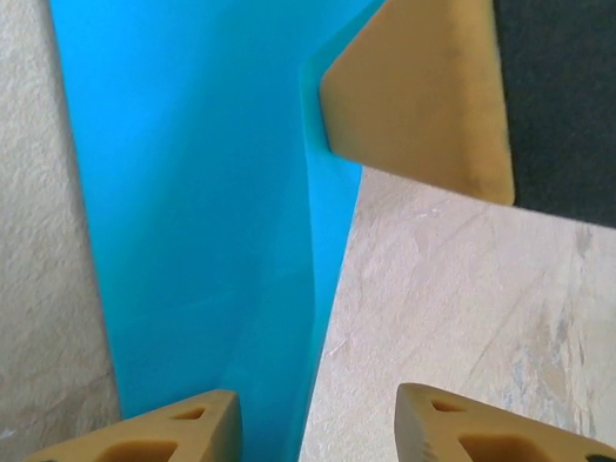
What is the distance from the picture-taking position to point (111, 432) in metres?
0.073

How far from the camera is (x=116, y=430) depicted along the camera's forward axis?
0.240 ft

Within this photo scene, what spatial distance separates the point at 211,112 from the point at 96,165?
0.090ft

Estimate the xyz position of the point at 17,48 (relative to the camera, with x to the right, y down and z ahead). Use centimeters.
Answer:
(-5.4, -3.4, 8.4)

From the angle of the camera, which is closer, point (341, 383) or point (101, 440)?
point (101, 440)

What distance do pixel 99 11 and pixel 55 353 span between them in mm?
66

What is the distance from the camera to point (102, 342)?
9.0 centimetres

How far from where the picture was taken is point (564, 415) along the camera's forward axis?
22.1 cm

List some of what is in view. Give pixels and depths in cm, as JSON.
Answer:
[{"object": "paper", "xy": [198, 194], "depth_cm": 10.0}]

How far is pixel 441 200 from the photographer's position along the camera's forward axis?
6.55 inches

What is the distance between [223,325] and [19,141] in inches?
2.11

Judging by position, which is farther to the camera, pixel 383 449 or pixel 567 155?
pixel 383 449

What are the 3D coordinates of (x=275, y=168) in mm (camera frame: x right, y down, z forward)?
(-8, -15, 111)

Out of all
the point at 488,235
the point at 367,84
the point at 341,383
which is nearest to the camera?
the point at 367,84

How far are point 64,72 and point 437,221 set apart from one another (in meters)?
0.123

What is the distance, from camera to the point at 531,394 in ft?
0.658

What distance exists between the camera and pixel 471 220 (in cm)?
17.8

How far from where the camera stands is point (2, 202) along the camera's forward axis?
3.19 inches
